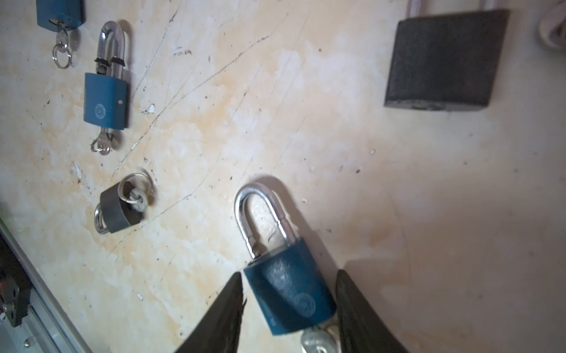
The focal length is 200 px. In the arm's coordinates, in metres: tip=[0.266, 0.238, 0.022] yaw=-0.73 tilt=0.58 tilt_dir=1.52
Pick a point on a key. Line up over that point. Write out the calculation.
Key: pixel (136, 195)
Going straight down, the gripper lands at: (284, 285)
Gap right in the picture ≈ -0.119 m
Gap up in the picture ≈ 0.033 m
Picture right, in the arm's axes = (cos(yaw), sin(yaw)) = (cos(-0.73), sin(-0.73)) = (0.745, -0.667)
Picture up, in the arm's axes = (-sin(yaw), cos(yaw)) = (0.667, 0.745)
Move = gap right × picture right + gap up × picture up = -0.119 × (0.745, -0.667) + 0.033 × (0.667, 0.745) = (-0.067, 0.104) m
New position = tip + move = (0.266, 0.238) + (-0.067, 0.104) = (0.199, 0.342) m
Distance to move = √((-0.067)² + 0.104²) = 0.124 m
Lined up already (within 0.02 m)? 0.124 ≥ 0.02, so no
